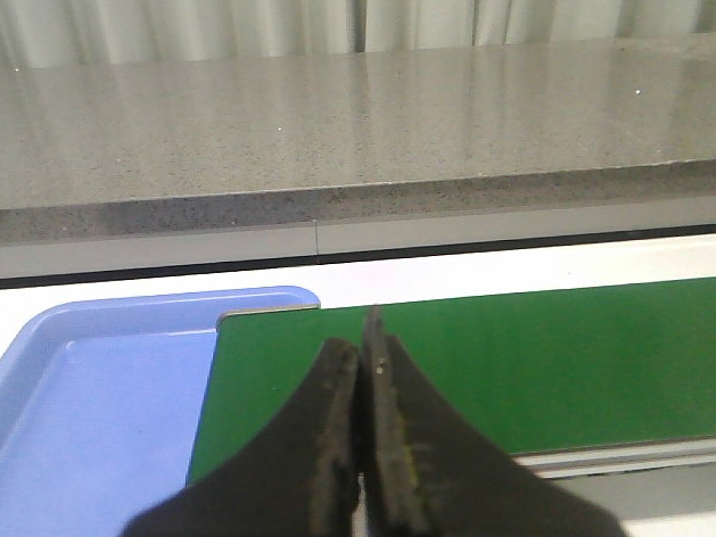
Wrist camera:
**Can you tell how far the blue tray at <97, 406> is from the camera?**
44.8 centimeters

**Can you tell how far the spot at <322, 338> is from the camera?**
40.7 centimeters

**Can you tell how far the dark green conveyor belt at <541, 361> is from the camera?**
37.9 centimeters

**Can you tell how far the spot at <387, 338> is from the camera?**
11.1 centimeters

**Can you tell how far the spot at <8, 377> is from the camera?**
44.3 centimeters

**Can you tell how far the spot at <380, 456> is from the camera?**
7.1 centimeters

